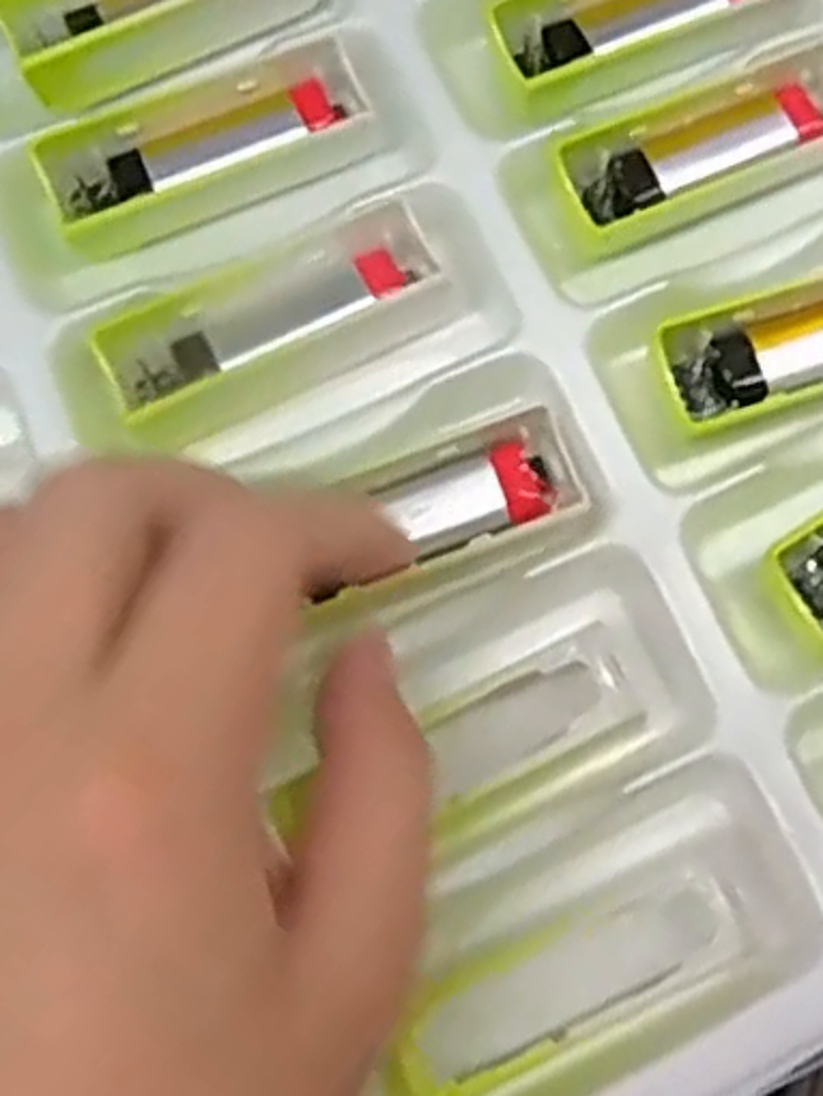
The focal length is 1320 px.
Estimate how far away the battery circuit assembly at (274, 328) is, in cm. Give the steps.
Edges: (123, 399), (425, 263)
Actual size ≈ 7.7 cm
Size in pixels = √((425 − 123)² + (399 − 263)²) = 331 px
Distance from the camera = focal length × actual size / size in pixels = 1320 × 7.7 / 331 = 30.7 cm
